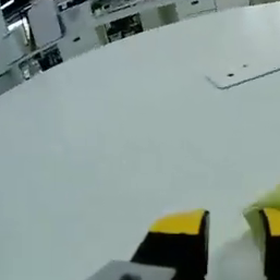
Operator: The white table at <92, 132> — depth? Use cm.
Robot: about 32.9 centimeters
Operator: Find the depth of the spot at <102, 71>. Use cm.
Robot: about 55.0 centimeters
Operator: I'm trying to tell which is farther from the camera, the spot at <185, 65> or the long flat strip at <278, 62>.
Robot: the spot at <185, 65>
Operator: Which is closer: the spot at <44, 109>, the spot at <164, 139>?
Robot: the spot at <164, 139>
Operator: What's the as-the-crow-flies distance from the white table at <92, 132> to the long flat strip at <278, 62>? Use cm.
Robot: about 30.7 centimeters
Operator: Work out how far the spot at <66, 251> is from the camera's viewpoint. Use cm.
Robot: about 18.8 centimeters
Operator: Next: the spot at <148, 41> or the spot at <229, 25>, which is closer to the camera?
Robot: the spot at <229, 25>
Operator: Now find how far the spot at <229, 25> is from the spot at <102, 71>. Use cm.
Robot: about 37.0 centimeters
